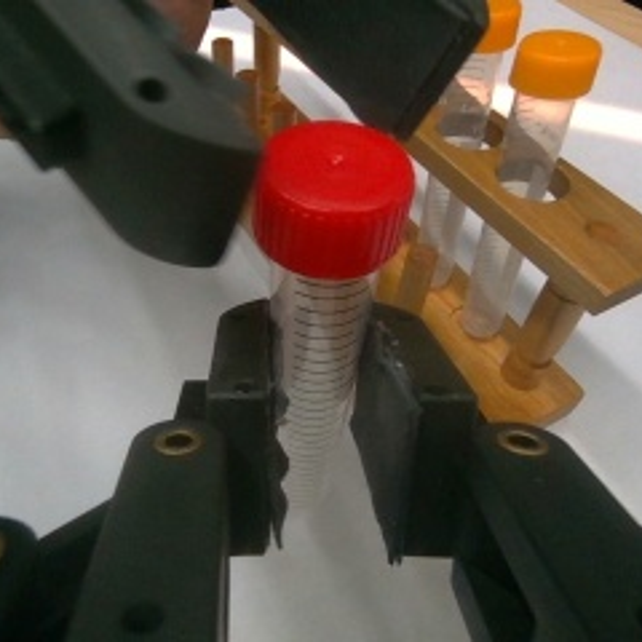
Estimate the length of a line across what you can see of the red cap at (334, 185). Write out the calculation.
Real span: about 1.8 cm
Edge pixels: (312, 277), (350, 123)
Span in the image = sqrt((350 - 312)^2 + (277 - 123)^2) = 159 px
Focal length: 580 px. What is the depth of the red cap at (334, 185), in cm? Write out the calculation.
Distance from the camera = focal length * real span / span in the image = 580 * 1.8 / 159 = 6.6 cm
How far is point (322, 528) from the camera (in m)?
0.196
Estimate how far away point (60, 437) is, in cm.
21.9
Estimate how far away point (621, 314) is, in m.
0.256
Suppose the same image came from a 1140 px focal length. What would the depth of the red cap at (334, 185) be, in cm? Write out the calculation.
Distance from the camera = focal length * real span / span in the image = 1140 * 1.8 / 159 = 12.9 cm
